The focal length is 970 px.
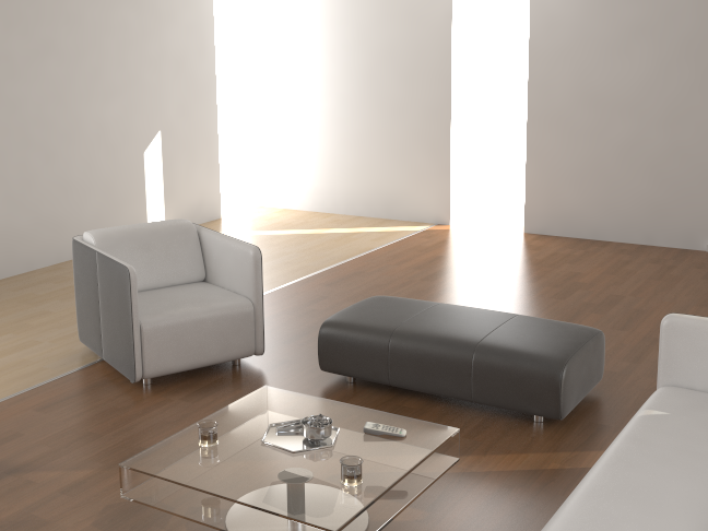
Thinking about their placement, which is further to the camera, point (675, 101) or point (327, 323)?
point (675, 101)

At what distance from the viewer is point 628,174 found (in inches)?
316

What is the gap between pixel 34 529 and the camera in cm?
356

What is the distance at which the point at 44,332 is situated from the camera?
19.2ft

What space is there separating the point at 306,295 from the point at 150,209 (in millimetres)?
2449

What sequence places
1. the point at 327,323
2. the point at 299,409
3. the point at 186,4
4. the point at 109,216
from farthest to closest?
the point at 186,4 → the point at 109,216 → the point at 327,323 → the point at 299,409

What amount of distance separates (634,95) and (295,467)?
550 centimetres

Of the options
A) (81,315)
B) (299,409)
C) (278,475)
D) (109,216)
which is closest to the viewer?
(278,475)

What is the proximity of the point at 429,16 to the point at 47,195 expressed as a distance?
145 inches

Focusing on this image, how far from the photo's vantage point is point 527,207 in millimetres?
8534

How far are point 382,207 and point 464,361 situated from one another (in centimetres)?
480

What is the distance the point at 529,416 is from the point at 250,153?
5.92 m

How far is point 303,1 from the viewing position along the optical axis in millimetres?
9215

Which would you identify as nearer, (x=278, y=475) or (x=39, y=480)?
(x=278, y=475)

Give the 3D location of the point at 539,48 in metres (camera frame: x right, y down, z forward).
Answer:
(1.55, -1.82, 8.17)

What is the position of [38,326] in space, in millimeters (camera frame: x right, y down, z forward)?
(-1978, 382, 5986)

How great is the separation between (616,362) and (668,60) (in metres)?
3.33

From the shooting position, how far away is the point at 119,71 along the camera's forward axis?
7.94 metres

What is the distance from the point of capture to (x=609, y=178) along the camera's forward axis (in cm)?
812

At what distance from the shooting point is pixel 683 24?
24.8 feet

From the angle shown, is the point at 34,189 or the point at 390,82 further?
the point at 390,82

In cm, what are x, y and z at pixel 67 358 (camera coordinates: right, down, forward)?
(-162, 53, 539)

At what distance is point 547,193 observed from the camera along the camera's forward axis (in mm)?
8411
